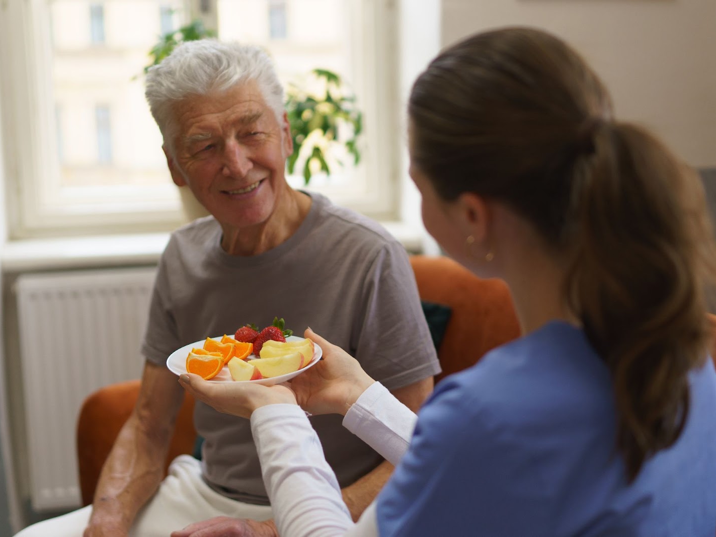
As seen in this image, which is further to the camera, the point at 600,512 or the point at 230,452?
the point at 230,452

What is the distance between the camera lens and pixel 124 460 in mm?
1518

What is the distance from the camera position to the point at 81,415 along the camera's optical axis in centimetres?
182

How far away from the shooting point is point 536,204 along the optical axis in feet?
2.46

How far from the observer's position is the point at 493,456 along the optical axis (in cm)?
70

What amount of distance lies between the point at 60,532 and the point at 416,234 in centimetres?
155

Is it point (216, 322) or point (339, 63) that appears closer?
point (216, 322)

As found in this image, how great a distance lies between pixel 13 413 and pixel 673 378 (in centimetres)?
250

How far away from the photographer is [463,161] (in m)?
0.76

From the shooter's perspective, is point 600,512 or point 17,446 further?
point 17,446

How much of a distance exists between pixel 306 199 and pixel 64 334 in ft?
4.43

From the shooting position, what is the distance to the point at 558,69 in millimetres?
732

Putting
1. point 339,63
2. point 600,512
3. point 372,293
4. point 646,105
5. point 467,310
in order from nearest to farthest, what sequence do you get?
point 600,512, point 372,293, point 467,310, point 646,105, point 339,63

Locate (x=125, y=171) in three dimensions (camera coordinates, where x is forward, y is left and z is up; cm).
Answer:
(287, 86, 36)

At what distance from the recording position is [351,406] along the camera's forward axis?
112cm

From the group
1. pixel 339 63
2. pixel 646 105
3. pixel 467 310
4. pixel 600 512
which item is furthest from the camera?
pixel 339 63

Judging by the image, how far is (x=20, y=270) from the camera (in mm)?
2496

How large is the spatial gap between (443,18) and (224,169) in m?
1.17

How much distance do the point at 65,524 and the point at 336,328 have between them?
665 mm

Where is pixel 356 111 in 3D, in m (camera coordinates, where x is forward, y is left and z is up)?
(2.61, 0.01, 0.53)

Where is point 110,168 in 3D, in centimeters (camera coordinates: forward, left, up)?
(286, 92, 37)

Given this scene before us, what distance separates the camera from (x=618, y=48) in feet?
7.78

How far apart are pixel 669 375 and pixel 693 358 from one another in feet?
0.13
